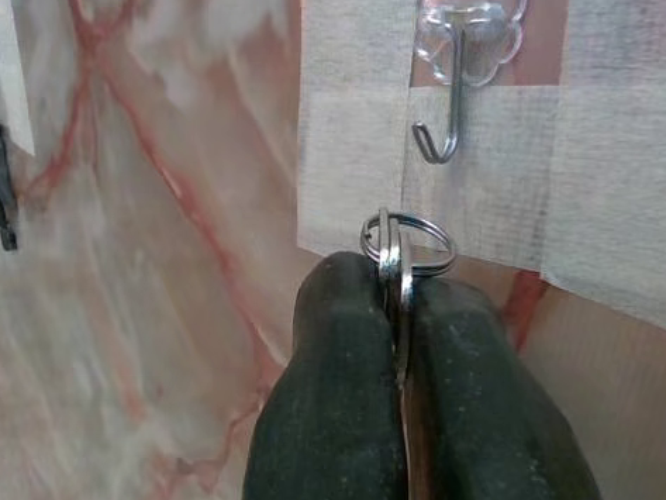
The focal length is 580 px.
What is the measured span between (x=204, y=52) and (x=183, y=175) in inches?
1.63

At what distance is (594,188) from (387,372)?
52mm

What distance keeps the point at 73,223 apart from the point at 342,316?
8.87 inches

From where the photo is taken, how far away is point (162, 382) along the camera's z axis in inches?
9.27

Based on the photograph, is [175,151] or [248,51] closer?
[248,51]

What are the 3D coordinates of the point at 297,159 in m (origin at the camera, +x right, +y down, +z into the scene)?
(-0.009, -0.023, 0.146)

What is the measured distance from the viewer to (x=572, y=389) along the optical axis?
0.345 ft

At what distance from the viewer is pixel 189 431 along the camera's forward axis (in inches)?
8.92

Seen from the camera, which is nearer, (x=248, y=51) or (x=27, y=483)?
(x=248, y=51)

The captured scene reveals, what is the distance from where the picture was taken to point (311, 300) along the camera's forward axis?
0.090m

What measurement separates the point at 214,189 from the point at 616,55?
12.1 centimetres

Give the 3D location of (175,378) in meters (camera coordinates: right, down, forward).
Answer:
(-0.062, 0.050, 0.226)

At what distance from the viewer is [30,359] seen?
1.228 ft

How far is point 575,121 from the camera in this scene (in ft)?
0.309

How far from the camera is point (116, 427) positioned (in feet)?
0.940

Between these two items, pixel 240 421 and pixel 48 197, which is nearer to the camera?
pixel 240 421

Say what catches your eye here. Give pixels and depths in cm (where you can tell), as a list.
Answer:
- key ring (406, 245)
- hook (452, 107): 11.0 cm

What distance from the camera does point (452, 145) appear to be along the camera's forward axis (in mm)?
112
